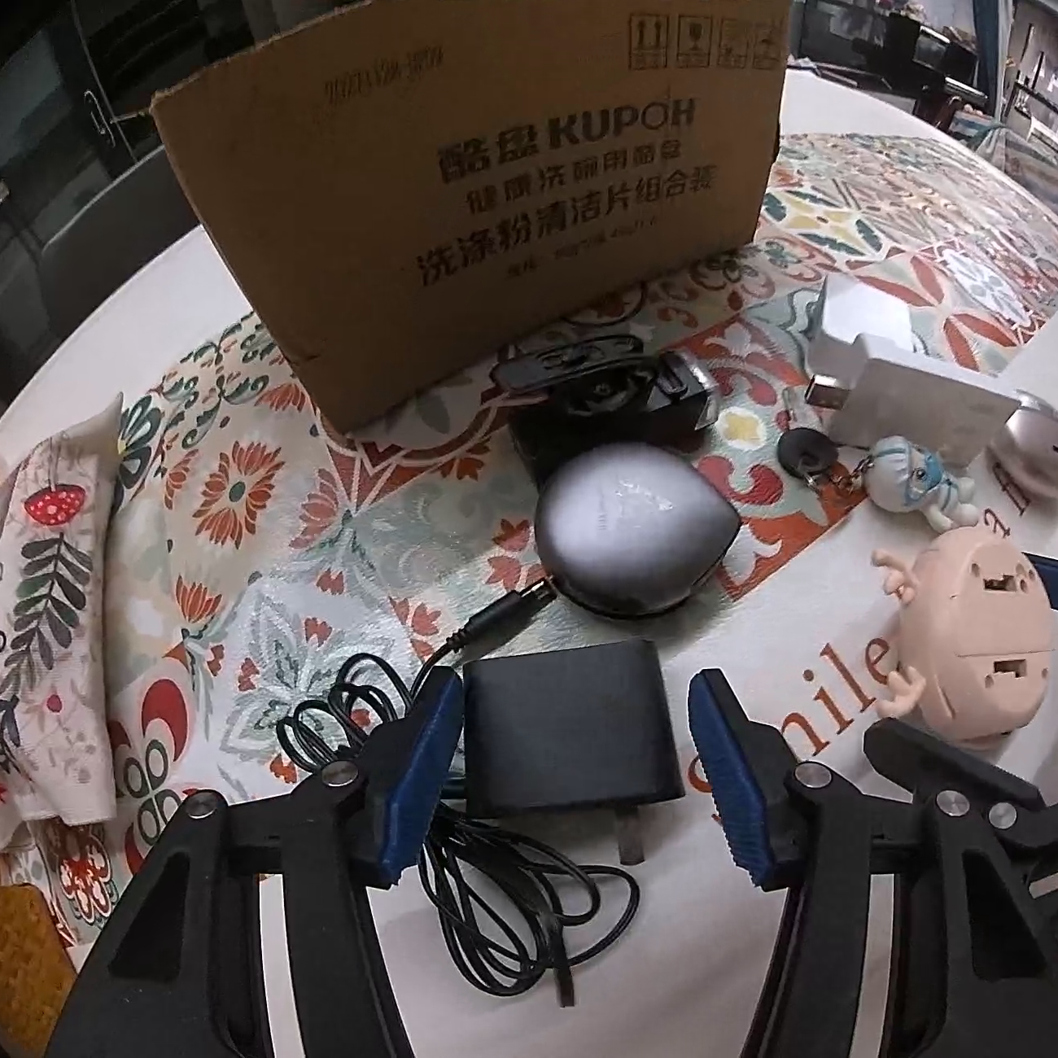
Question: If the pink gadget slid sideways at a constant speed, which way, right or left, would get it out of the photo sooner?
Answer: right

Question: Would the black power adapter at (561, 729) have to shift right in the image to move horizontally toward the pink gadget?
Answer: yes

